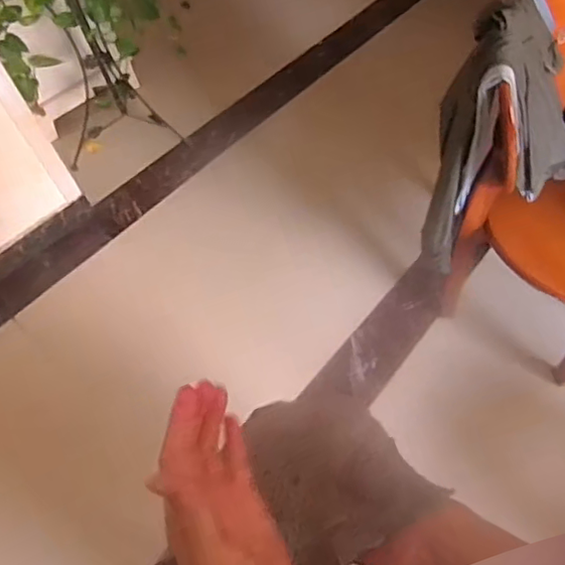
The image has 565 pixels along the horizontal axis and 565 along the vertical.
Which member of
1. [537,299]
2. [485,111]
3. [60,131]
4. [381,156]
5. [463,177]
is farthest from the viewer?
[60,131]

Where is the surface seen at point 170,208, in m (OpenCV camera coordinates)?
(-0.349, -0.248, 1.916)

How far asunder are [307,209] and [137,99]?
27.05 inches

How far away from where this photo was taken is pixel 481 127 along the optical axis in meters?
0.959

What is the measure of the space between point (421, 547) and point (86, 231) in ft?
5.667

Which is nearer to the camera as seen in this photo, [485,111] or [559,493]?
[485,111]

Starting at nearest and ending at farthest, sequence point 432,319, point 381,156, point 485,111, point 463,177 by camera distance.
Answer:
point 485,111, point 463,177, point 432,319, point 381,156

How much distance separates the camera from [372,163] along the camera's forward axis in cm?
178.8

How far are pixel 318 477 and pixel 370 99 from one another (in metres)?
1.515

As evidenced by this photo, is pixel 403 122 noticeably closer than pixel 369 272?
Yes

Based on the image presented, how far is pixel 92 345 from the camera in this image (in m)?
1.835

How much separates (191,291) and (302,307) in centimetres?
37.4

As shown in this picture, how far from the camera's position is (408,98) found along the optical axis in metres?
1.717

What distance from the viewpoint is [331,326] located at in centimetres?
201.7

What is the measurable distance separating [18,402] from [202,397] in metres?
1.459

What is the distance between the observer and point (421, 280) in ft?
5.096

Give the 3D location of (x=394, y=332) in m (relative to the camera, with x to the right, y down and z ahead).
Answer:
(0.313, 0.134, 1.557)

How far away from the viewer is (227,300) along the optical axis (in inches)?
78.63

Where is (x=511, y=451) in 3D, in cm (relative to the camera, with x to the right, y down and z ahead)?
(62.6, 45.7, 152.0)

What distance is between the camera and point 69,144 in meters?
1.943

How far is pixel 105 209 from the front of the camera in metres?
1.945

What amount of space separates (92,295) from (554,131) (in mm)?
1391

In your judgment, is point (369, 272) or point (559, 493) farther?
point (369, 272)
